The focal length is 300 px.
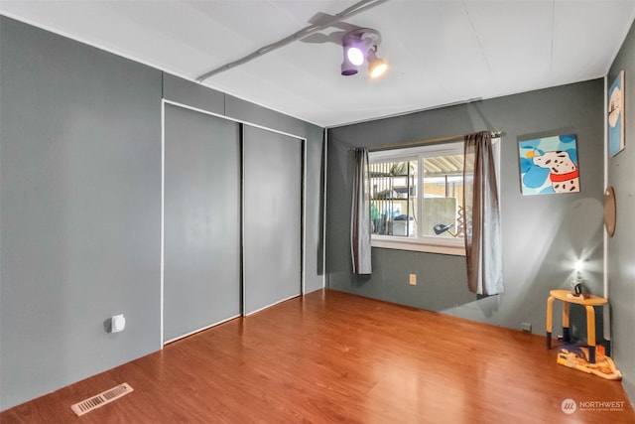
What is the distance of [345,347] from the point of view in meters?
2.60

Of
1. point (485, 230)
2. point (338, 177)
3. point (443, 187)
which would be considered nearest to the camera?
point (485, 230)

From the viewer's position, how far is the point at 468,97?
121 inches

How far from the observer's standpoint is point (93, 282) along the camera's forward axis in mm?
2119

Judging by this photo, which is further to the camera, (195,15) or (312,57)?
(312,57)

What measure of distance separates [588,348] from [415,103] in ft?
8.71

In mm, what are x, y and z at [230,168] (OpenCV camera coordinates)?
(-927, -466, 3154)

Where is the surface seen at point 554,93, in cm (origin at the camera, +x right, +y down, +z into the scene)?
(220, -110, 275)

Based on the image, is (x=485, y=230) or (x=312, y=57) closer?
(x=312, y=57)

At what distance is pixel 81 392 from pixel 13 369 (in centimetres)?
40

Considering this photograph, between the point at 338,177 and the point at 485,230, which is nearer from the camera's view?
the point at 485,230

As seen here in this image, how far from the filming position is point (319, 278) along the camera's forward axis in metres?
4.34

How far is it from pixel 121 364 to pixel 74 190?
1.35m

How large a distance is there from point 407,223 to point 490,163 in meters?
1.16

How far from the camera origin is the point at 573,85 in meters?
2.66

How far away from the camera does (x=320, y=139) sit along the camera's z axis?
4.32 m

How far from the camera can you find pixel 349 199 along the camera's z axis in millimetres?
4156

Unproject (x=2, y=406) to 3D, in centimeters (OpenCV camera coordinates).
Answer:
(-186, 115, 175)

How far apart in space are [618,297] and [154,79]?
3.89 m

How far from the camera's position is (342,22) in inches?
70.5

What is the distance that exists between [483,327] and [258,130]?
3.20 metres

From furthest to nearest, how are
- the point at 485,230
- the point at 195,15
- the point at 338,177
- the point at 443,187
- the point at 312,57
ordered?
the point at 338,177
the point at 443,187
the point at 485,230
the point at 312,57
the point at 195,15

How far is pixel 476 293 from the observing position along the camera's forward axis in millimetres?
3088
